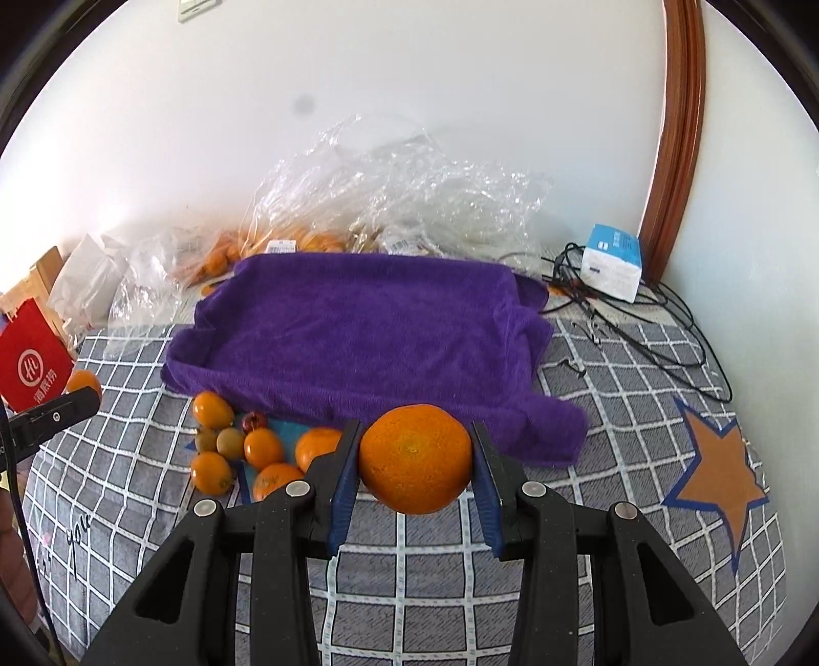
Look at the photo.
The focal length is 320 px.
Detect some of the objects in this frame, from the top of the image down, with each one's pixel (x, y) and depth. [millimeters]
1. clear plastic bag: [349, 192], 410 mm
2. blue and white box: [611, 265], 352 mm
3. black cable: [565, 275], 373 mm
4. purple towel: [325, 339], 304 mm
5. dark red fruit: [253, 420], 220 mm

